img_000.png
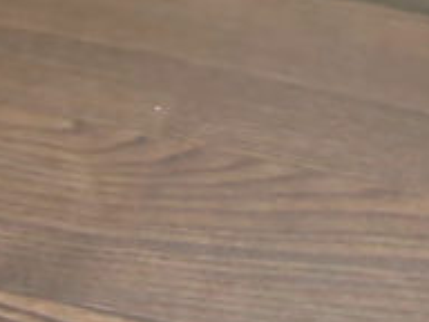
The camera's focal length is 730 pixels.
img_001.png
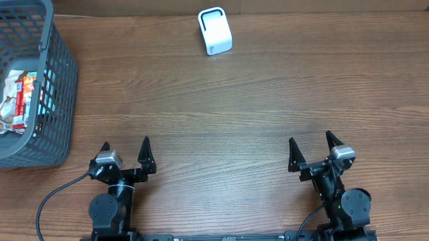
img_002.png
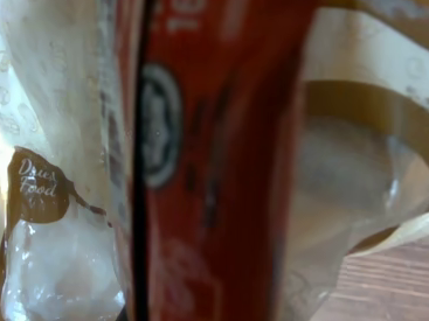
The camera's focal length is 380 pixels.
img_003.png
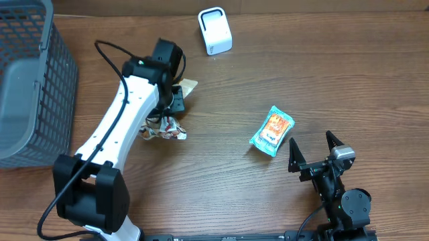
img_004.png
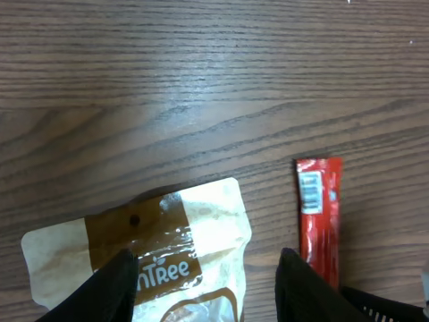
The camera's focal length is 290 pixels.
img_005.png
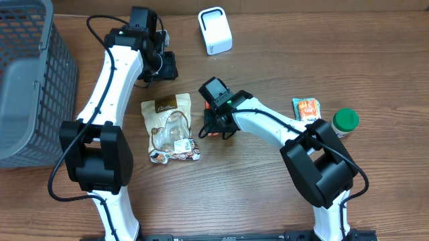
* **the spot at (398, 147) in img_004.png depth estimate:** 0.248 m
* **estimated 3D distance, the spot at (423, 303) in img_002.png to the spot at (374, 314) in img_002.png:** 0.030 m
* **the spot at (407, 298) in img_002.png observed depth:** 0.232 m
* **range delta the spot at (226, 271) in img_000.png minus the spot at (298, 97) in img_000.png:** -0.127 m
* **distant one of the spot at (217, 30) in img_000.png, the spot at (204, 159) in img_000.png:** the spot at (217, 30) in img_000.png
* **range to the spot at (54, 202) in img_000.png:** 0.353 m
